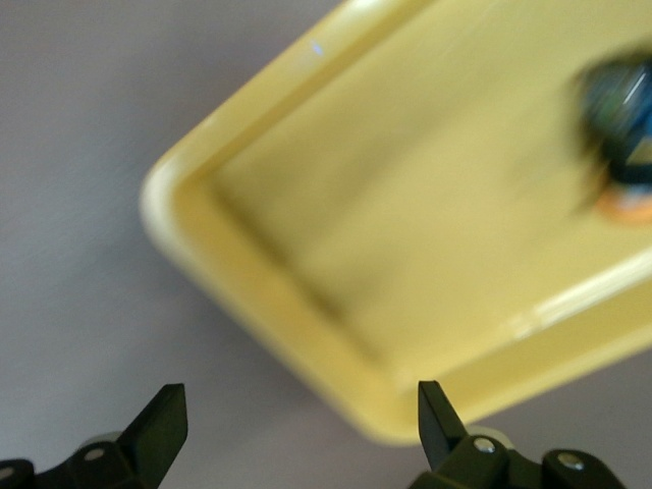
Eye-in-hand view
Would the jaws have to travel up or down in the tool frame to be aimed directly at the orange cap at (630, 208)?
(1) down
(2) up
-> 2
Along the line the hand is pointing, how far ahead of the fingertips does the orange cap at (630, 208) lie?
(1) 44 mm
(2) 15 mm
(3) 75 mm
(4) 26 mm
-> 1
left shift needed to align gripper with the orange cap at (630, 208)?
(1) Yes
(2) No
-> 2
